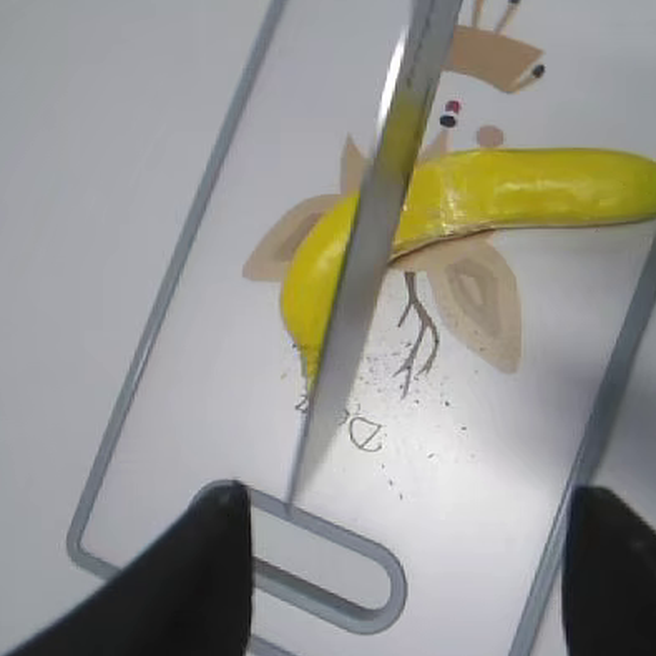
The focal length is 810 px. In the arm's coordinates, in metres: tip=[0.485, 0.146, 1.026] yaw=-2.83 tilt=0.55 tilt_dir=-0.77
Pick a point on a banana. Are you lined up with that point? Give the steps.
Banana: pixel (474, 191)
Where the gripper would land: (544, 468)
Gap right in the image ≈ -0.024 m
Gap up in the image ≈ 0.111 m
Image right, in the arm's axes = (cos(yaw), sin(yaw)) = (cos(-2.83), sin(-2.83)) = (-0.952, -0.307)
Image up, in the arm's axes = (-sin(yaw), cos(yaw)) = (0.307, -0.952)
Move = gap right · image right + gap up · image up = -0.024 · (-0.952, -0.307) + 0.111 · (0.307, -0.952) = (0.057, -0.098) m
Target = tip + move = (0.485, 0.146) + (0.057, -0.098) = (0.542, 0.048) m
Length of the move = √(0.057² + (-0.098)²) = 0.113 m
Lined up (within 0.02 m)? 0.113 ≥ 0.02, so no
